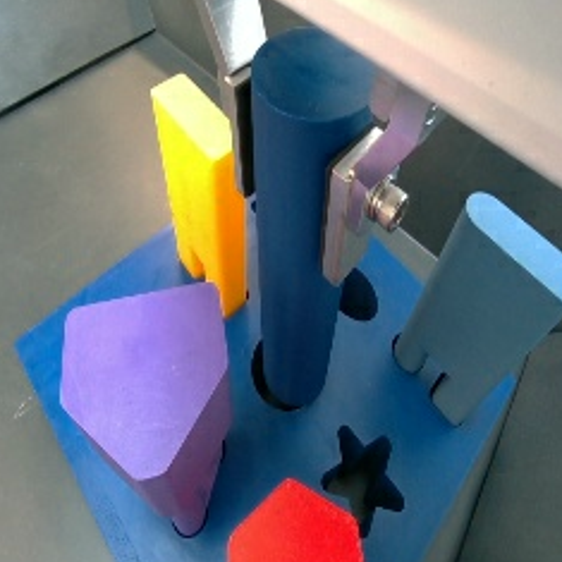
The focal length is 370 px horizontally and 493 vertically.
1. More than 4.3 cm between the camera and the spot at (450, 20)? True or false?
true
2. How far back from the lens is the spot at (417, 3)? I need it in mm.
~67 mm
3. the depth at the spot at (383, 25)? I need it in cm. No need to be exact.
~7 cm
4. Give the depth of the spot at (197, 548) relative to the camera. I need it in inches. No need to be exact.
~7 in
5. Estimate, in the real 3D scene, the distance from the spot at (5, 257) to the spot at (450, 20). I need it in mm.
~368 mm
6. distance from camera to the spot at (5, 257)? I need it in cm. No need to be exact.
~32 cm
